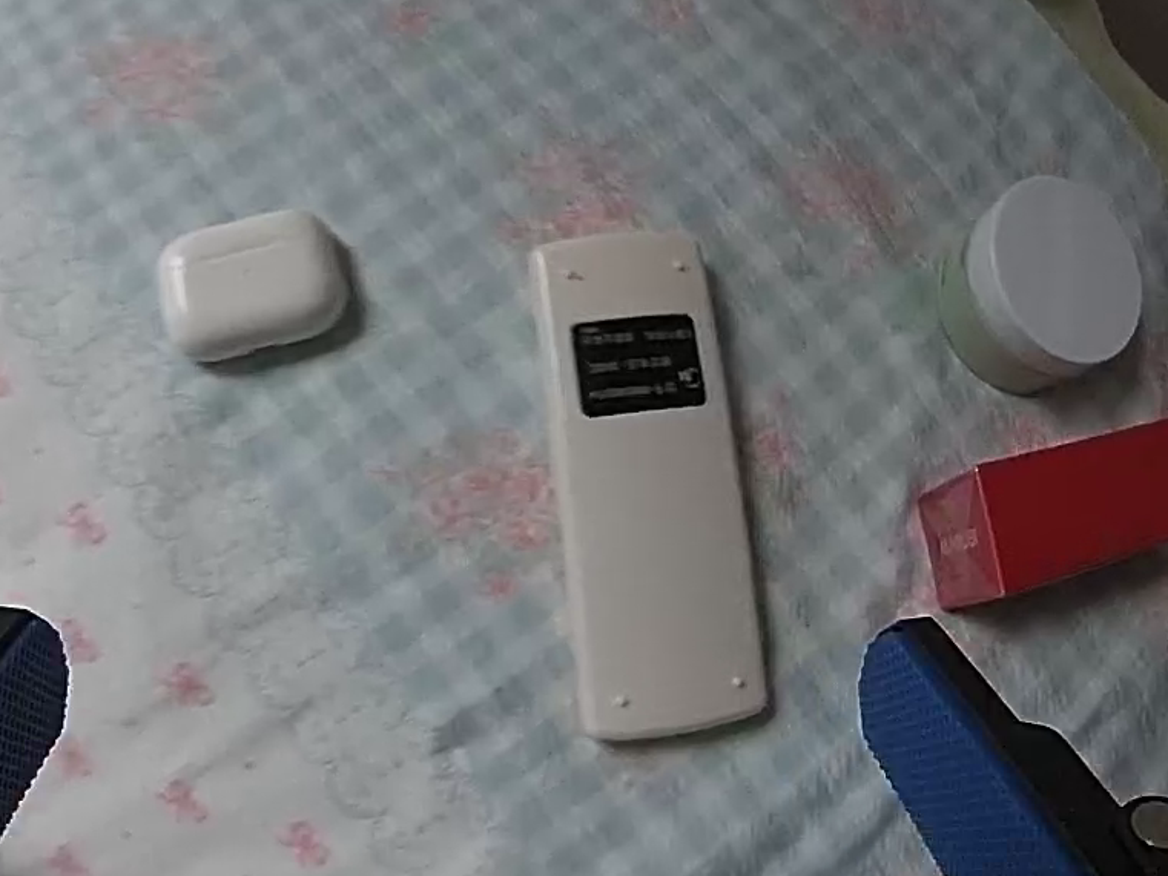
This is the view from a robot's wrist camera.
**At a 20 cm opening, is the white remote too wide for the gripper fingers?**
No.

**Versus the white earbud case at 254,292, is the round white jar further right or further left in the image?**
Right.

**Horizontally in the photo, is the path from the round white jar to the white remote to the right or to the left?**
Left.

